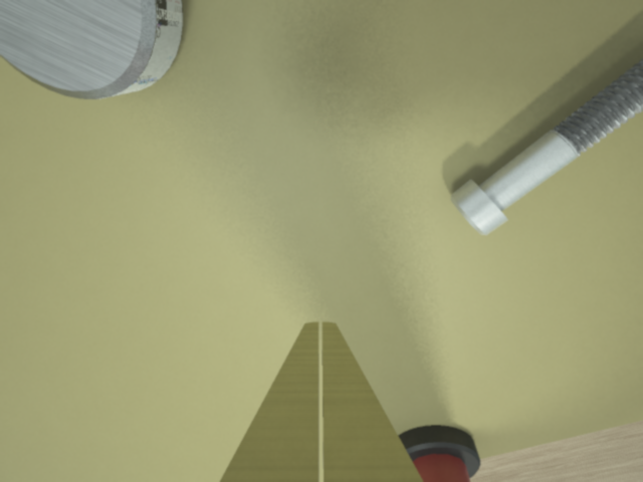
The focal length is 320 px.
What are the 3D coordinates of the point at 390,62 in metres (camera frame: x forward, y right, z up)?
(0.167, 0.035, 0.092)

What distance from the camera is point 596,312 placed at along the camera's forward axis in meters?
0.24

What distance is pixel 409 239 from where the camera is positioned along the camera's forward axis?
22.0 cm

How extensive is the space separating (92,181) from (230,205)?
0.292 feet

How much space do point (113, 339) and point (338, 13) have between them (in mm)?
305

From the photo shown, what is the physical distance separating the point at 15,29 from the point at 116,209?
0.11 m

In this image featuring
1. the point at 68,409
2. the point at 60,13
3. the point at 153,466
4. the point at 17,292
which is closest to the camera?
the point at 60,13

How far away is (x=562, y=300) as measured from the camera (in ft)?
0.79

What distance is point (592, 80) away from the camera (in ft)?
0.55

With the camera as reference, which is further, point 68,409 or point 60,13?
point 68,409

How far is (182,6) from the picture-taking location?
155mm

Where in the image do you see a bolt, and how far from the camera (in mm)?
[551,152], 163 mm

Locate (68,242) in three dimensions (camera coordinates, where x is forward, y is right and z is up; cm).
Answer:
(23.5, -18.3, -0.1)

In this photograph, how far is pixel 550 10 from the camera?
15.3 cm

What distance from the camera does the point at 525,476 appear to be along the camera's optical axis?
5.729ft

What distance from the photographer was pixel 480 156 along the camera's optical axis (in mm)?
189

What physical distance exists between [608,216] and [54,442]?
0.59m
